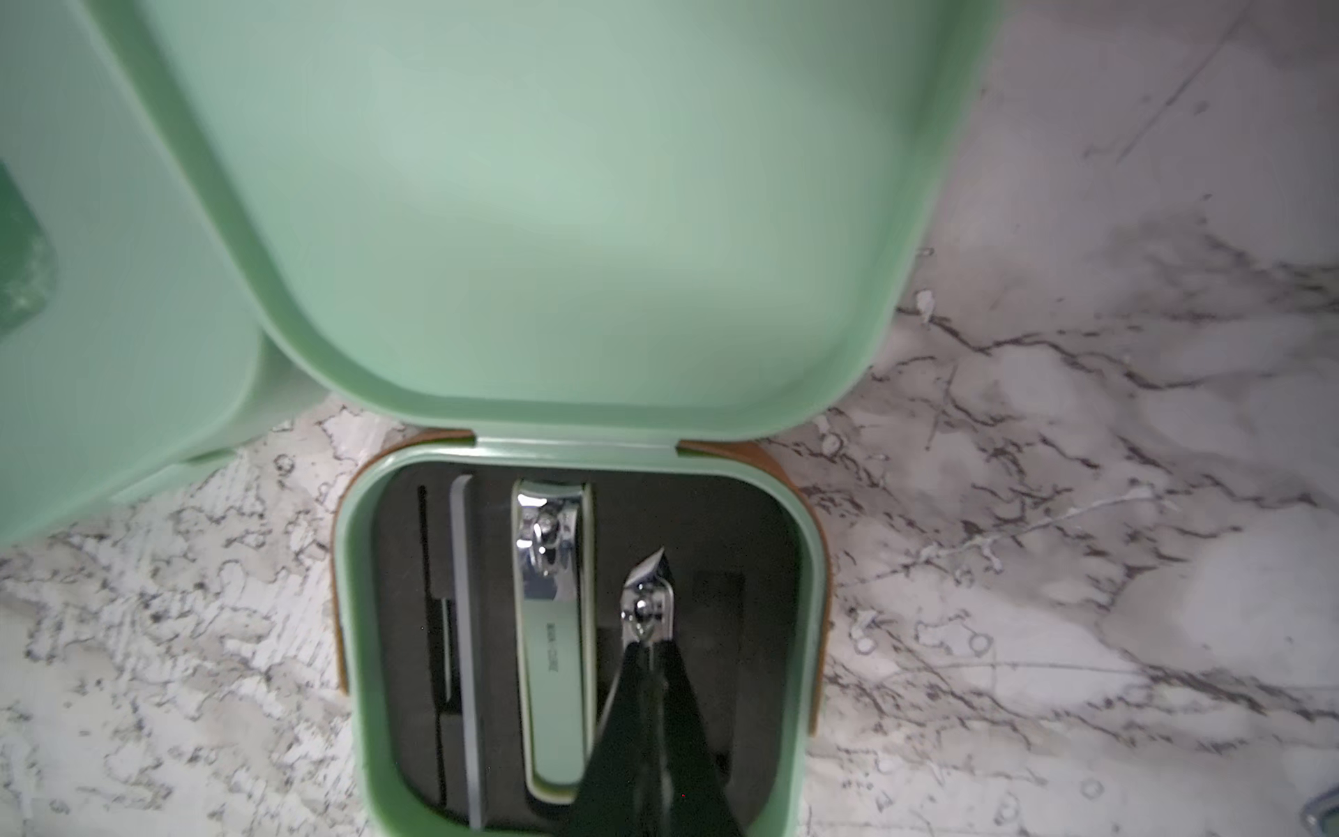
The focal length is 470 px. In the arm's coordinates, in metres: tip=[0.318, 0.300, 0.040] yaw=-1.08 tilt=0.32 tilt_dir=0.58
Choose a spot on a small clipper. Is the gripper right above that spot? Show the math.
Small clipper: pixel (644, 594)
Going straight down, the gripper lands at: (658, 633)
Gap right in the picture ≈ -0.003 m
Gap up in the picture ≈ 0.009 m
Picture right, in the arm's axes = (cos(yaw), sin(yaw)) = (cos(-1.08), sin(-1.08)) = (0.471, -0.882)
Picture up, in the arm's axes = (-sin(yaw), cos(yaw)) = (0.882, 0.471)
Move = gap right · picture right + gap up · picture up = -0.003 · (0.471, -0.882) + 0.009 · (0.882, 0.471) = (0.007, 0.007) m
New position = tip + move = (0.318, 0.300) + (0.007, 0.007) = (0.325, 0.307) m
Length of the move = √(0.007² + 0.007²) = 0.010 m
Lined up (within 0.02 m)? 0.010 < 0.02, so yes
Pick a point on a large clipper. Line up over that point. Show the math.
Large clipper: pixel (555, 638)
Going straight down, the gripper lands at: (658, 633)
Gap right in the picture ≈ -0.024 m
Gap up in the picture ≈ -0.003 m
Picture right, in the arm's axes = (cos(yaw), sin(yaw)) = (cos(-1.08), sin(-1.08)) = (0.471, -0.882)
Picture up, in the arm's axes = (-sin(yaw), cos(yaw)) = (0.882, 0.471)
Move = gap right · picture right + gap up · picture up = -0.024 · (0.471, -0.882) + (-0.003) · (0.882, 0.471) = (-0.014, 0.020) m
New position = tip + move = (0.318, 0.300) + (-0.014, 0.020) = (0.304, 0.320) m
Length of the move = √((-0.014)² + 0.020²) = 0.024 m
Lined up before the move (within 0.02 m)? 0.024 ≥ 0.02, so no
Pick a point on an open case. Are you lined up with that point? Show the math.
Open case: pixel (356, 615)
Going straight down, the gripper lands at: (658, 633)
Gap right in the picture ≈ -0.070 m
Gap up in the picture ≈ 0.003 m
Picture right, in the arm's axes = (cos(yaw), sin(yaw)) = (cos(-1.08), sin(-1.08)) = (0.471, -0.882)
Picture up, in the arm's axes = (-sin(yaw), cos(yaw)) = (0.882, 0.471)
Move = gap right · picture right + gap up · picture up = -0.070 · (0.471, -0.882) + 0.003 · (0.882, 0.471) = (-0.030, 0.063) m
New position = tip + move = (0.318, 0.300) + (-0.030, 0.063) = (0.288, 0.363) m
Length of the move = √((-0.030)² + 0.063²) = 0.070 m
Lined up (within 0.02 m)? 0.070 ≥ 0.02, so no
